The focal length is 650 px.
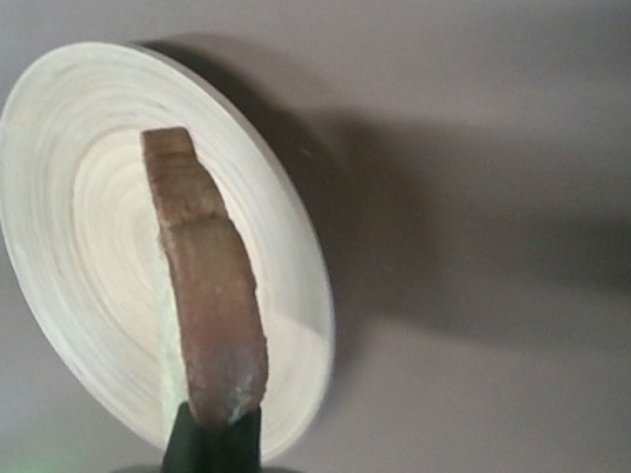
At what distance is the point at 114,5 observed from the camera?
402 millimetres

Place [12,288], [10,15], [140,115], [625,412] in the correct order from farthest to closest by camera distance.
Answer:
1. [12,288]
2. [10,15]
3. [140,115]
4. [625,412]

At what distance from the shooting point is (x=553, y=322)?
1.076 feet

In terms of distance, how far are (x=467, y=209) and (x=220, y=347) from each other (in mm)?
213

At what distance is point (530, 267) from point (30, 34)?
1.244 feet

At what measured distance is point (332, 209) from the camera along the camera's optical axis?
0.37 m

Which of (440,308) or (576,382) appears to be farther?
(440,308)

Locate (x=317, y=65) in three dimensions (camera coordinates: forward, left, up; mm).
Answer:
(342, -1, 91)

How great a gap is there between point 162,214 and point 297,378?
0.24 metres

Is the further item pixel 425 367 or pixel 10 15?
pixel 10 15

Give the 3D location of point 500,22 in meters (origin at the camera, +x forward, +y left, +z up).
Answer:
(0.287, -0.081, 0.095)

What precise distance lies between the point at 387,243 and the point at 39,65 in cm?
24.7

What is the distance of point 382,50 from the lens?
0.32m

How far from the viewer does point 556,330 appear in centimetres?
32.9

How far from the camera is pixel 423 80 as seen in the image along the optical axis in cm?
31.5

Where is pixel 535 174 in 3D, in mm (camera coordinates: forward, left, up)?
(305, -101, 29)

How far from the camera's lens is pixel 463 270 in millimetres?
344

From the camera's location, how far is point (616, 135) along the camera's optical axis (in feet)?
0.92

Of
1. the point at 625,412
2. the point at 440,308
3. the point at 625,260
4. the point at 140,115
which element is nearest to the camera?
the point at 625,260

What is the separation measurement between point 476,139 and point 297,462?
0.28 m

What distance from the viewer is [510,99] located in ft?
0.98

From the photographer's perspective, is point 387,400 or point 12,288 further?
point 12,288

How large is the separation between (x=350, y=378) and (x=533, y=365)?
0.386 feet
